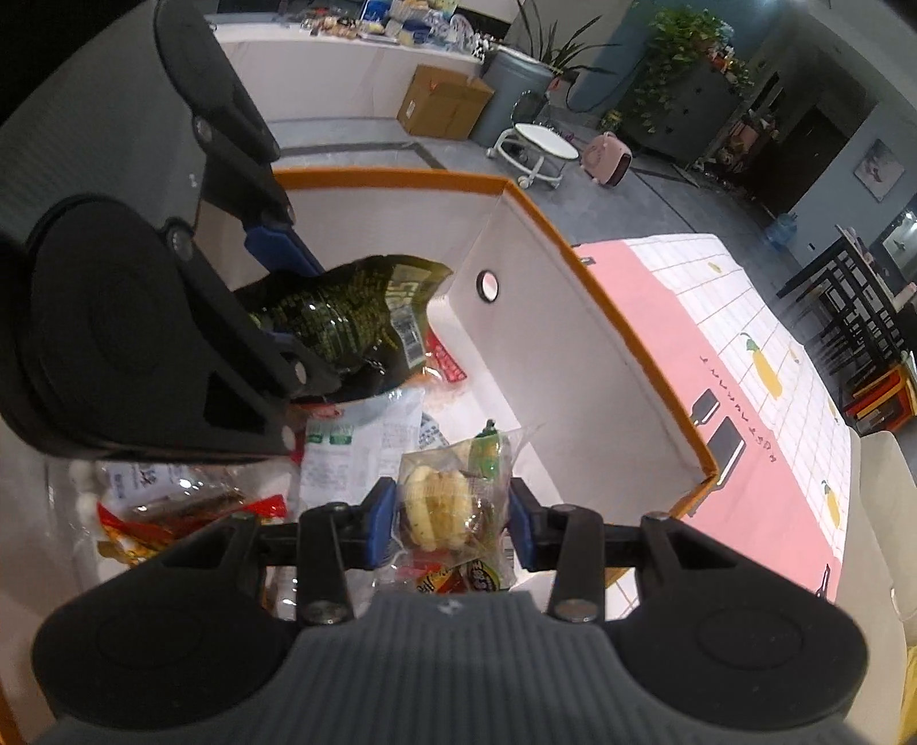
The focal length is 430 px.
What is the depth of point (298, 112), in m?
1.101
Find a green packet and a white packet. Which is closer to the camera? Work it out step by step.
Green packet: pixel (361, 316), depth ≈ 16.1 cm
White packet: pixel (355, 449), depth ≈ 19.3 cm
Depths: 16.1 < 19.3
Closer: green packet
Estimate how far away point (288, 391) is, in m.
0.118
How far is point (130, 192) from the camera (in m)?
0.063
